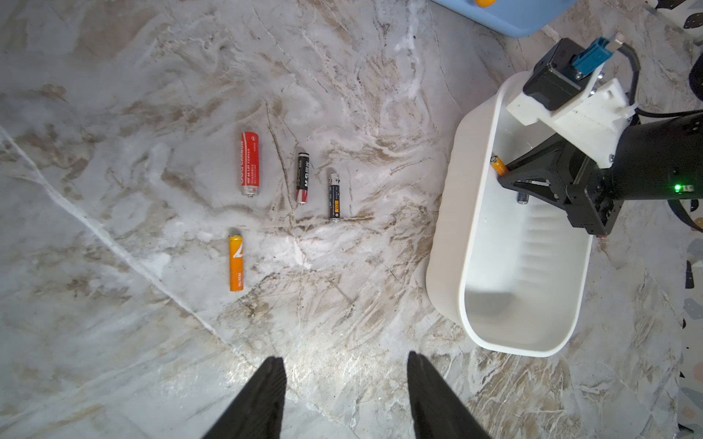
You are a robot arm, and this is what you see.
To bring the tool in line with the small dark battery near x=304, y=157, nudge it left.
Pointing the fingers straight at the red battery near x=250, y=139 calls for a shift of seventy-nine millimetres to the left and fifty-eight millimetres up.
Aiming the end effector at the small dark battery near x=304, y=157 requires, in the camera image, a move up.
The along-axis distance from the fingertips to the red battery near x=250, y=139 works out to one hundred forty-seven millimetres.
